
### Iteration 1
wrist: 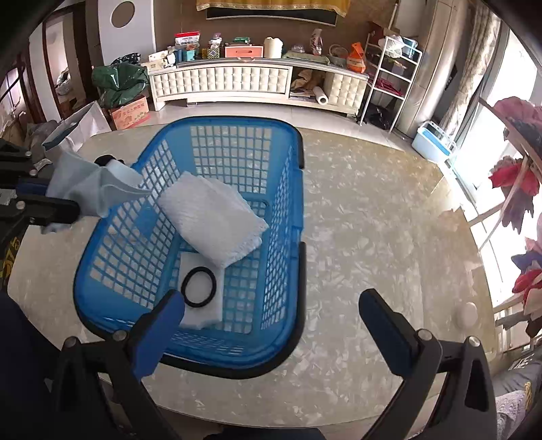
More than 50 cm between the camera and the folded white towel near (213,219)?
no


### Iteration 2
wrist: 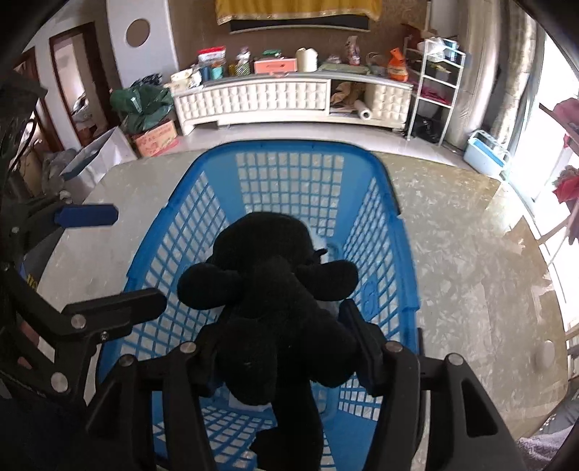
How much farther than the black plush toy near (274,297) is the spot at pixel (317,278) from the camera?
2.4 cm

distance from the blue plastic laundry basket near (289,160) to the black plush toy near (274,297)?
15.8 cm

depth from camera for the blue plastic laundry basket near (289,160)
21.6 cm

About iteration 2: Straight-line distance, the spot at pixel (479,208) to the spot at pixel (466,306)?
24.5 cm

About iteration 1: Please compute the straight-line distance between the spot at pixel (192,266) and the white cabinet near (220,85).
154.6 cm

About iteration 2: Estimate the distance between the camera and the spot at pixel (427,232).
29.4 cm

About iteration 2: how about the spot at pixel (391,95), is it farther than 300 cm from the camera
no

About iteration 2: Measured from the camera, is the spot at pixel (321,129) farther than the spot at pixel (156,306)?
yes

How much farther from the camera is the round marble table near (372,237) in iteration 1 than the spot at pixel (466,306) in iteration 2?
9.0 cm

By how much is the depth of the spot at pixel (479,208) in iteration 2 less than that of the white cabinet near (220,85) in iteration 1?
91.6 cm

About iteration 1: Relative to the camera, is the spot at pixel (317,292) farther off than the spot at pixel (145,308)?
yes

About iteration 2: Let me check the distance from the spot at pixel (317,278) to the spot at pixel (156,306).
9.2 cm

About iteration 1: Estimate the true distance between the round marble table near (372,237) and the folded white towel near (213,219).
24.4 cm

